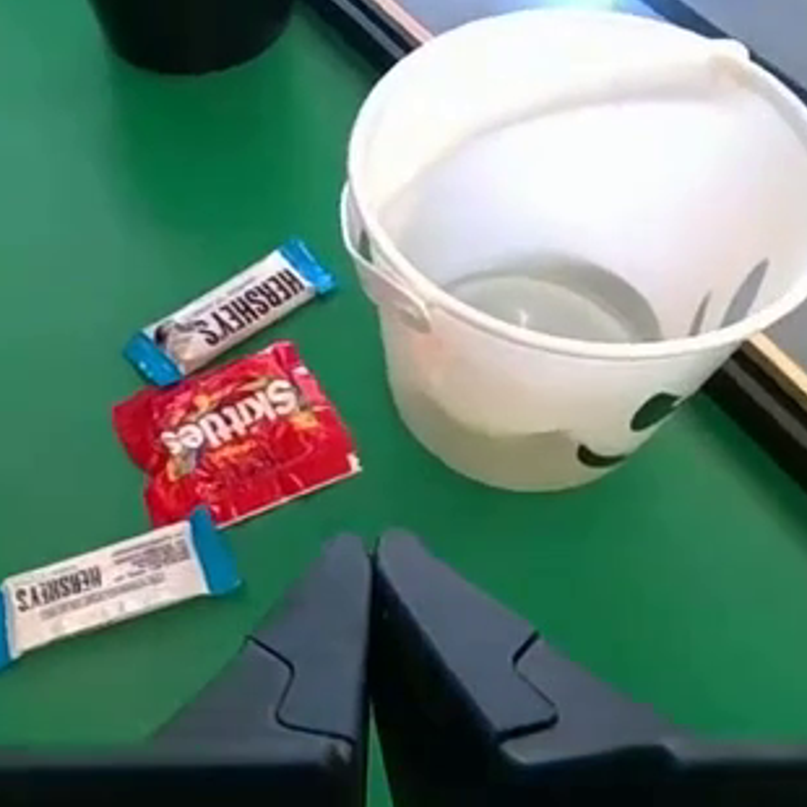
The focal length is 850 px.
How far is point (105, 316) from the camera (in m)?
0.377
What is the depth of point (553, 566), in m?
0.311
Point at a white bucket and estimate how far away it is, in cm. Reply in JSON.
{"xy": [592, 243], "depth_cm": 35.5}
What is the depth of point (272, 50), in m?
0.470
